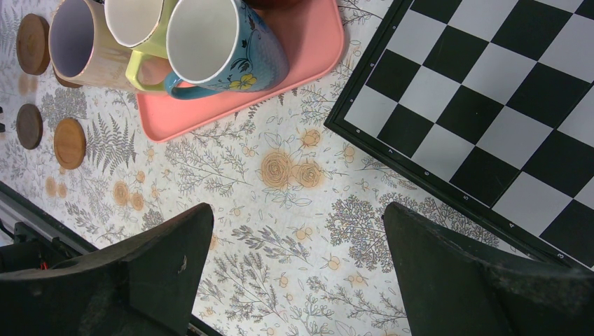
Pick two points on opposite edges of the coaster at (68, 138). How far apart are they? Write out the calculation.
Real span ≈ 8.9 cm
Opposite edges: (70, 118), (70, 169)
Span in the image = 169 - 118 = 51 px
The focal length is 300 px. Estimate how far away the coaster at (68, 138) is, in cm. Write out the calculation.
Depth = focal length × real span / span in the image = 300 × 8.9 / 51 = 52.4 cm
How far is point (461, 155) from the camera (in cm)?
24.3
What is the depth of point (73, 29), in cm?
33.0
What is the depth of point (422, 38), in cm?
25.2
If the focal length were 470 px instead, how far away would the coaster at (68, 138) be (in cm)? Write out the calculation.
Depth = focal length × real span / span in the image = 470 × 8.9 / 51 = 82.0 cm
